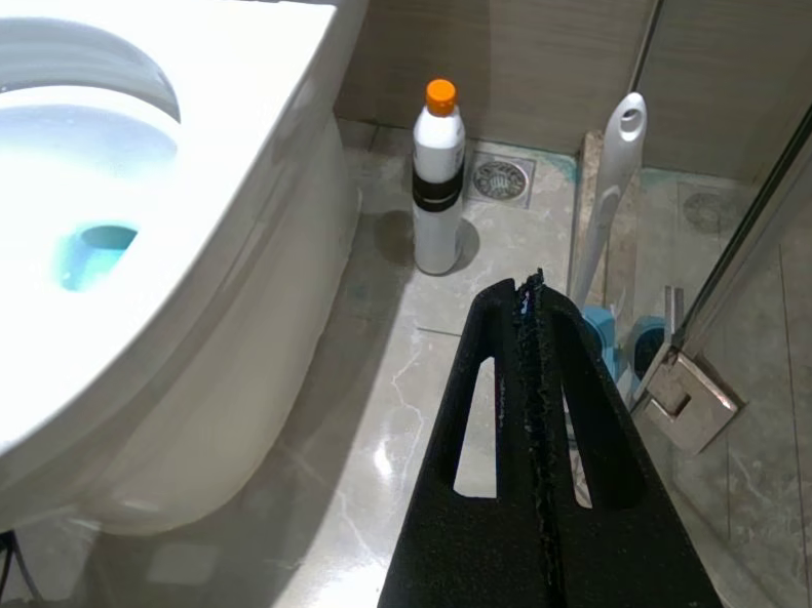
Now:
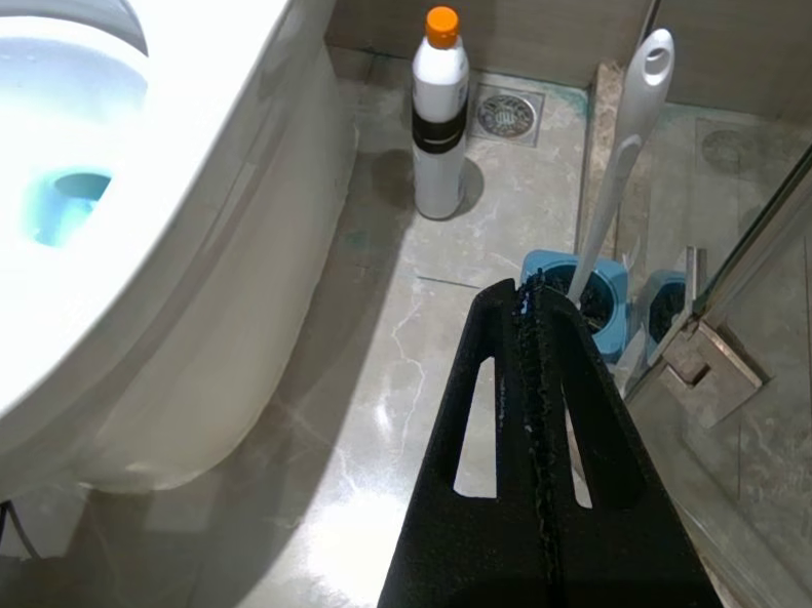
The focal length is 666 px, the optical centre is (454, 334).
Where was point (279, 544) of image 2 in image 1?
[280, 585]
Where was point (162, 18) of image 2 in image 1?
[197, 87]
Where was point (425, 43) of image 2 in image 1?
[425, 111]
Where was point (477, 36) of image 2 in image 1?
[473, 108]
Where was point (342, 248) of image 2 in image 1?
[345, 301]
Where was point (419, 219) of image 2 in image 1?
[418, 275]
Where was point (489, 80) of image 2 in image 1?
[484, 148]
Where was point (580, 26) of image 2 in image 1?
[568, 99]
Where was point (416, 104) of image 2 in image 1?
[416, 166]
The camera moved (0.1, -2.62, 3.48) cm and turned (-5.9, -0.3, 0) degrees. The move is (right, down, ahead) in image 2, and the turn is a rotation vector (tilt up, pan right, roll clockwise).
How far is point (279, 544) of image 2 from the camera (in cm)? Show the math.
Same point in image 1: (280, 585)
Lens distortion: small
Without the rotation = (280, 585) rotated by (5.9, 0.3, 0) degrees = (289, 509)
Parallax in y = 509 - 544 = -35 px
Pixels from centre = 509 - 334 = 175 px
Depth = (focal length · move down - pixels from centre · move ahead) / parallax = (666 · (-2.62) - 175 · 3.48) / (-35) = (-1744.92 - 609) / (-35) = -2353.92 / (-35) = 67.3 cm
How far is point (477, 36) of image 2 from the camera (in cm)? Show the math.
Same point in image 1: (473, 108)
Lens distortion: small
Without the rotation = (473, 108) rotated by (5.9, 0.3, 0) degrees = (477, 28)
Parallax in y = 28 - 36 = -8 px, too small to triangulate
Depth by eye ≈ 91.1 cm
